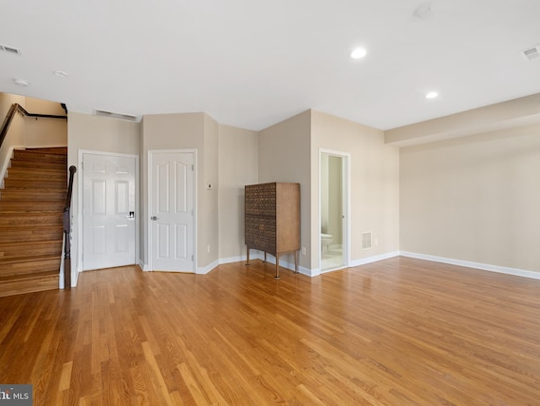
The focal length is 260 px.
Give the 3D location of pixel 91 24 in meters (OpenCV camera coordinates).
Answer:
(-1.49, -1.49, 2.14)

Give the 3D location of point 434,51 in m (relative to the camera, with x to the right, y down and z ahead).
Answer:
(1.64, -1.51, 2.55)

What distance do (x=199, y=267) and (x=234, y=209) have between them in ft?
4.40

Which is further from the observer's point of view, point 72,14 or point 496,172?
point 496,172

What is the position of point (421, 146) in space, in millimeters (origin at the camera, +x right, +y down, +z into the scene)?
(3189, -1175, 5370)

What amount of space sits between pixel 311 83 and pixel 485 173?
3.69m

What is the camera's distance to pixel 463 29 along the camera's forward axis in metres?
2.23

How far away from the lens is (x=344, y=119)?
4643mm

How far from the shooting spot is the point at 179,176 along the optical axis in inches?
174

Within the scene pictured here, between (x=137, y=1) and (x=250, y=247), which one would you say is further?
(x=250, y=247)

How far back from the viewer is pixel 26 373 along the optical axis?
181 centimetres

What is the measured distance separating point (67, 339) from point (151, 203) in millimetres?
2481

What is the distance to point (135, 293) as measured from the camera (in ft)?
11.1

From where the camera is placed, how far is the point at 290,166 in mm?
4535

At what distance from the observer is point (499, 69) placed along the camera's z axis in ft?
9.51

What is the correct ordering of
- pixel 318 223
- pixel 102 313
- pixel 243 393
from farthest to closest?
pixel 318 223
pixel 102 313
pixel 243 393

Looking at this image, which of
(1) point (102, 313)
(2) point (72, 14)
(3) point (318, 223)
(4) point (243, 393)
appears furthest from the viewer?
(3) point (318, 223)

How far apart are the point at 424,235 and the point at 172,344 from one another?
16.9 feet

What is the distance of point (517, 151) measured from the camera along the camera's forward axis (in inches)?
166

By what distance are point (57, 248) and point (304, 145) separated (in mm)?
4210

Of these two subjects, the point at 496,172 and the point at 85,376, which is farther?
the point at 496,172

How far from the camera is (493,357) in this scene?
2.01 meters

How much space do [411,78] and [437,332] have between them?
2814 mm
